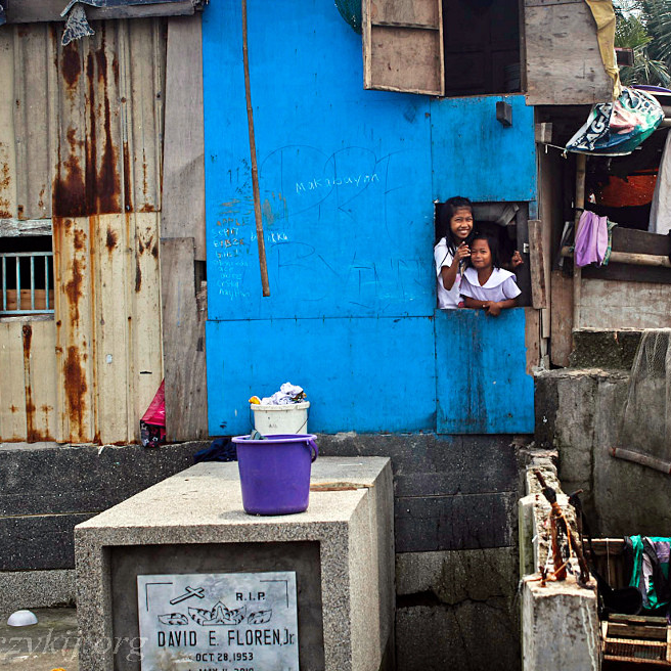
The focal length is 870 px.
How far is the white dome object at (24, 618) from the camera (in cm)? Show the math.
Edge pixels: (7, 621), (37, 619)
Physical size ≈ 24.9 cm
Size in the image = √((37 - 7)² + (621 - 619)²) = 30 px
Distance = focal length · physical size / size in the image = 870 · 24.9 / 30 = 722.1 cm
